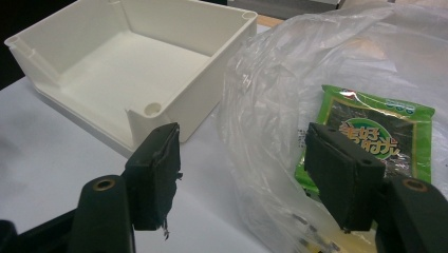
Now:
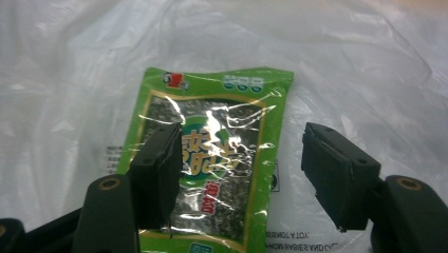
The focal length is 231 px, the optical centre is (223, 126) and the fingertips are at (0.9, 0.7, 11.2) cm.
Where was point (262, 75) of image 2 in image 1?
[414, 105]
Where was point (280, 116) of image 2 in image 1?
[428, 132]
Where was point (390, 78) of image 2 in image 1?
out of view
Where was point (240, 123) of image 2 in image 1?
[397, 130]
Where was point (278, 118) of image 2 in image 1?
[427, 132]
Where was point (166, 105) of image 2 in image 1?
[343, 108]
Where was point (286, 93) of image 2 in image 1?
[431, 119]
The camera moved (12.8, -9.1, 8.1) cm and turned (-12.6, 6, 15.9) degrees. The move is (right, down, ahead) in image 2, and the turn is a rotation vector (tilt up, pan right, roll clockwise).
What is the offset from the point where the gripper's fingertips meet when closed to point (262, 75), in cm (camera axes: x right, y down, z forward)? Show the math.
Same point in image 1: (414, 105)
Lens distortion: small
Without the rotation = (414, 105) rotated by (12.6, -6, -15.9) degrees = (368, 7)
Shift in x = 368 − 262 = 106 px
Pixels from centre = 368 − 223 = 145 px
Depth = (focal length × move right − pixels from centre × move ahead) / shift = (231 × 12.8 − 145 × 8.1) / 106 = (2956.8 − 1174.5) / 106 = 1782.3 / 106 = 16.8 cm
Right of the camera = (x − centre x) × depth / focal length = (262 − 223) × 16.8 / 231 = 2.8 cm
Down from the camera = (y − centre y) × depth / focal length = (75 − 126) × 16.8 / 231 = -3.7 cm
Offset = (right, down, depth) − fingertips = (2.8, -3.7, 16.8) − (0.9, 0.7, 11.2) = (1.9, -4.4, 5.6) cm
Would the fingertips close on that exact spot? no
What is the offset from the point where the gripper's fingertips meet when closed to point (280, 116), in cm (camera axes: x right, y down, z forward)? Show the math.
Same point in image 1: (428, 132)
Lens distortion: small
Without the rotation = (428, 132) rotated by (12.6, -6, -15.9) degrees = (383, 31)
Shift in x = 383 − 280 = 103 px
Pixels from centre = 383 − 223 = 160 px
Depth = (focal length × move right − pixels from centre × move ahead) / shift = (231 × 12.8 − 160 × 8.1) / 103 = (2956.8 − 1296) / 103 = 1660.8 / 103 = 16.1 cm
Right of the camera = (x − centre x) × depth / focal length = (280 − 223) × 16.1 / 231 = 4.0 cm
Down from the camera = (y − centre y) × depth / focal length = (116 − 126) × 16.1 / 231 = -0.7 cm
Offset = (right, down, depth) − fingertips = (4.0, -0.7, 16.1) − (0.9, 0.7, 11.2) = (3.1, -1.4, 4.9) cm
Would the fingertips close on that exact spot? no
